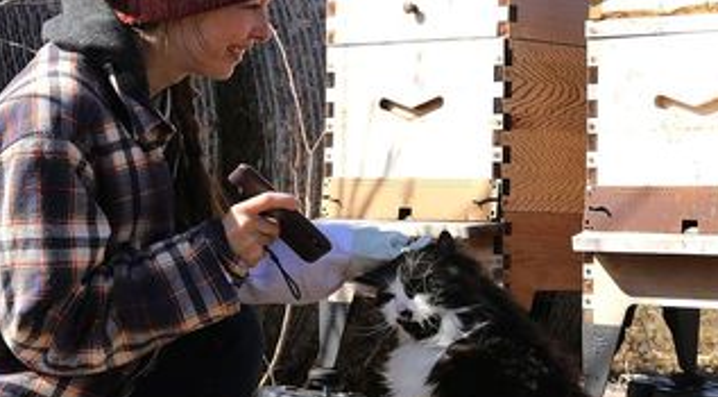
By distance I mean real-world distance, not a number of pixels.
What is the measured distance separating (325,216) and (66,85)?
8.50ft

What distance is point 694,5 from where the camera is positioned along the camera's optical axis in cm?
499

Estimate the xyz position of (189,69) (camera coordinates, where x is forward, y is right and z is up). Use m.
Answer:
(3.60, -0.35, 0.27)

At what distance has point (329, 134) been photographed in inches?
233

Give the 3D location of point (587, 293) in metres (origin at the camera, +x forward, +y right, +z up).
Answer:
(5.25, 0.68, -0.28)

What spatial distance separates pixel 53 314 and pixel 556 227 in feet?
9.25

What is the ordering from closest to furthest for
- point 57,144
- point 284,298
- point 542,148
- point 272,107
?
1. point 57,144
2. point 284,298
3. point 542,148
4. point 272,107

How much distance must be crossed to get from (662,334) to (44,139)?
6.88 m

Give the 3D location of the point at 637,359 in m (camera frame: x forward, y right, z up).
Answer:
(8.79, 1.39, -0.80)

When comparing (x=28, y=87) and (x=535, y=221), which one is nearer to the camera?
(x=28, y=87)

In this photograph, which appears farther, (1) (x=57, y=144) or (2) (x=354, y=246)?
(2) (x=354, y=246)

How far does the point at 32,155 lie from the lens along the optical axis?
125 inches

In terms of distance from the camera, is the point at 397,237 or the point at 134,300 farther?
the point at 397,237

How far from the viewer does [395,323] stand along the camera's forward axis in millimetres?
4503

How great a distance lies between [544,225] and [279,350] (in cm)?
133

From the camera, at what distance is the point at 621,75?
5.11m

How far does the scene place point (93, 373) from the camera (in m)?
3.28

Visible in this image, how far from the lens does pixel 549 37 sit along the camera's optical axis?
18.4 ft

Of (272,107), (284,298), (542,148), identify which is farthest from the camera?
(272,107)

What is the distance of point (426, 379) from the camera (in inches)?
175

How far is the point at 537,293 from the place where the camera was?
5.87 meters

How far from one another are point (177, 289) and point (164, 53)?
56 cm

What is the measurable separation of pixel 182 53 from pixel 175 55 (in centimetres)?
2
